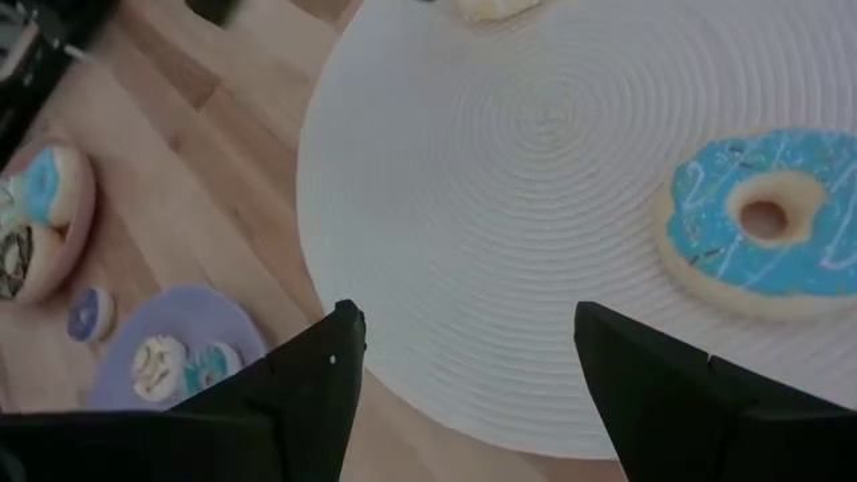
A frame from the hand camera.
> Should you shift left or right to be lined up with the blue-iced donut at 758,220? Tell me briefly.
Right for the blue-iced donut at 758,220.
> Under 20 cm from my fingertips to the ribbed white plate at 537,201? Return a boolean.
true
> the depth at the blue-iced donut at 758,220? Report lengths in cm. Tell me briefly.
That's 18.9 cm.
